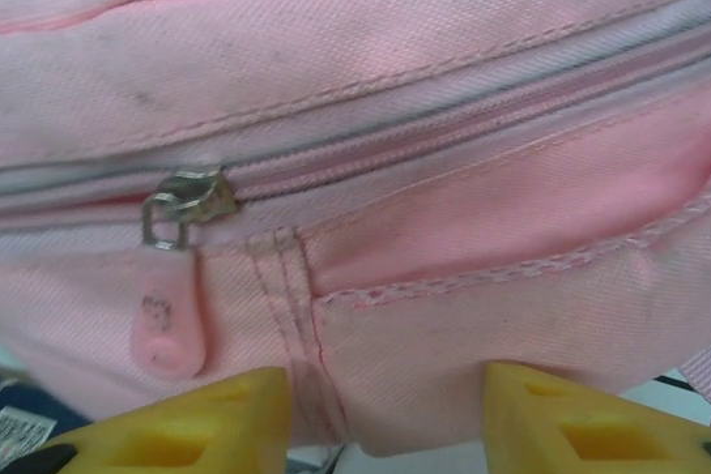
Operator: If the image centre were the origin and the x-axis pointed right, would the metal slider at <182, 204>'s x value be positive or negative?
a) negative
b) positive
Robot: a
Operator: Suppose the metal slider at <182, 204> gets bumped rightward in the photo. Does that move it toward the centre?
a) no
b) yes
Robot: b
